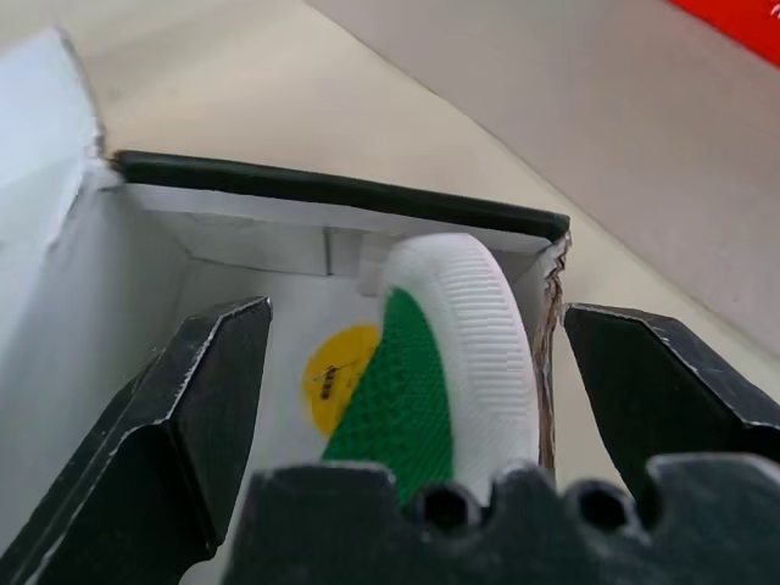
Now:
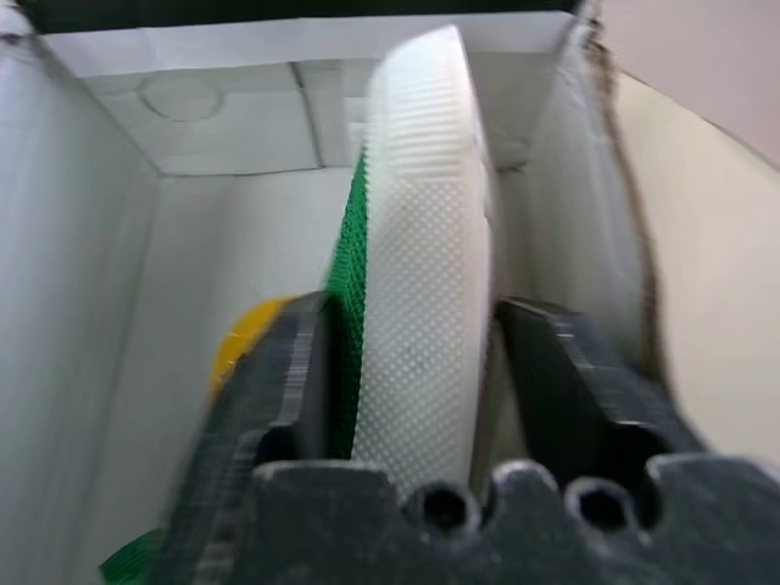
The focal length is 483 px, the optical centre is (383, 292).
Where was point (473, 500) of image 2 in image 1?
on the gripper
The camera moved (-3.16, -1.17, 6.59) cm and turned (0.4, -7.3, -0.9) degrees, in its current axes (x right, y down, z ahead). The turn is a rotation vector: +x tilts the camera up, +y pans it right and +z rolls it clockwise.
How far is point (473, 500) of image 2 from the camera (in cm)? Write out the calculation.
Match in image 1: it moves with the camera, so can't triangulate
Depth ~ 6.0 cm
